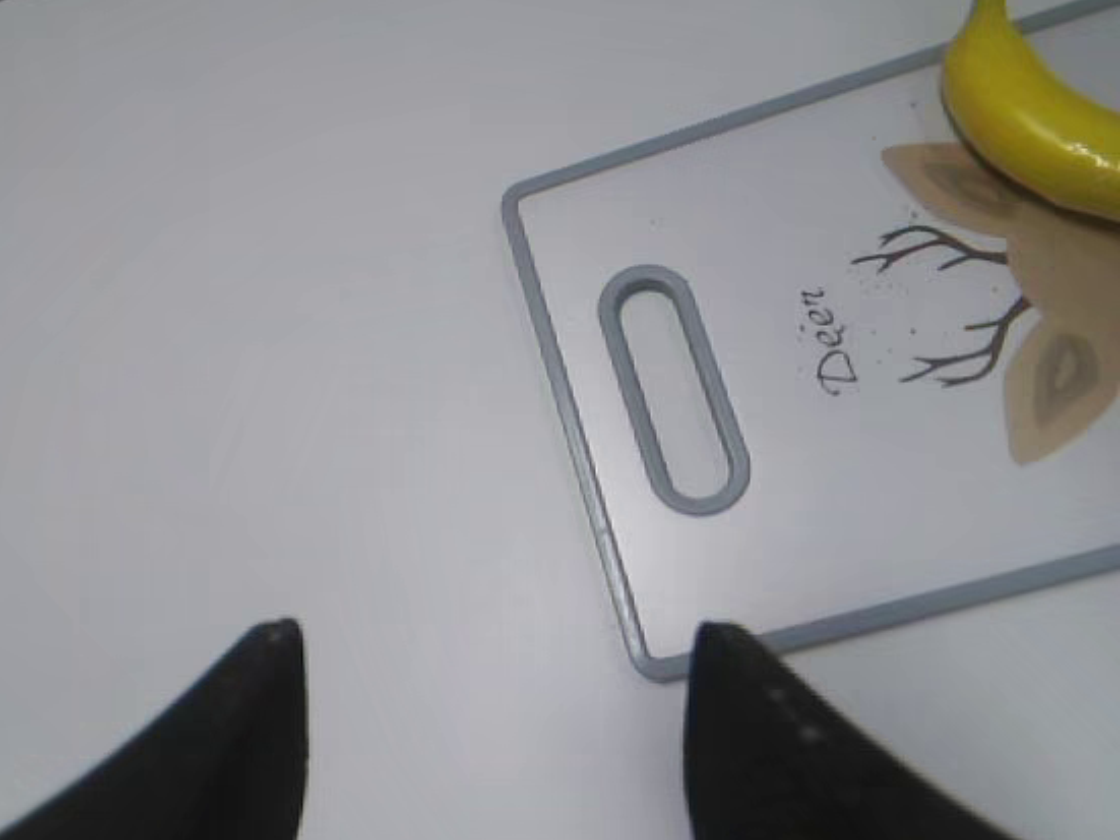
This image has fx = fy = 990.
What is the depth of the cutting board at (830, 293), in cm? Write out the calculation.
Physical span ~ 22.2 cm
Edge pixels: (777, 101), (921, 618)
Span in pixels = sqrt((921 - 777)**2 + (618 - 101)**2) = 537 px
Distance = focal length * physical span / span in pixels = 990 * 22.2 / 537 = 40.9 cm
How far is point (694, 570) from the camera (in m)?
0.391
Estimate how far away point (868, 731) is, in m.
0.372
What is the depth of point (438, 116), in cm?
47.1
